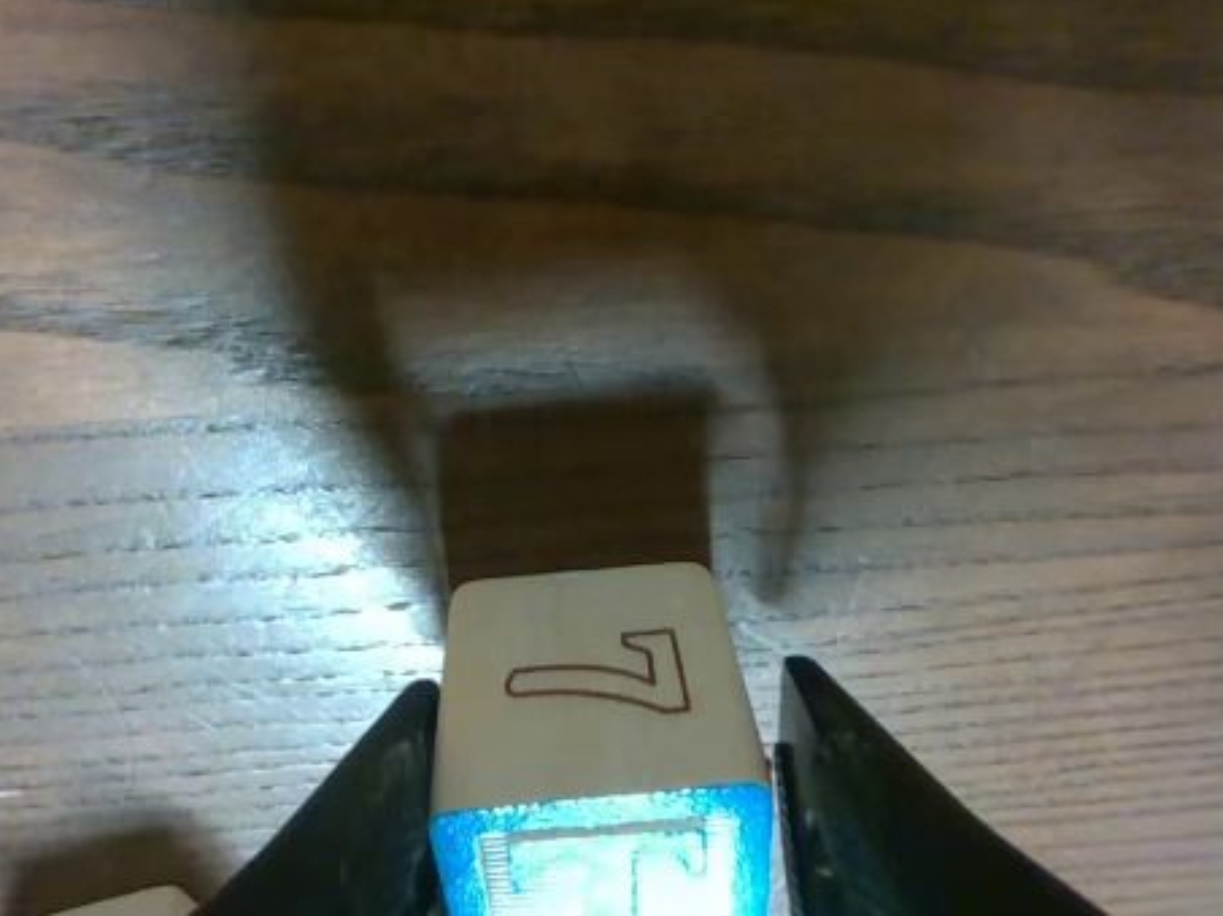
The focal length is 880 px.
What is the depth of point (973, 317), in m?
0.087
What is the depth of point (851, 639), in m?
0.107
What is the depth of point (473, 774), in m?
0.078
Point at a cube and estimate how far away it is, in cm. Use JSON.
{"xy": [603, 793], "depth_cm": 7.5}
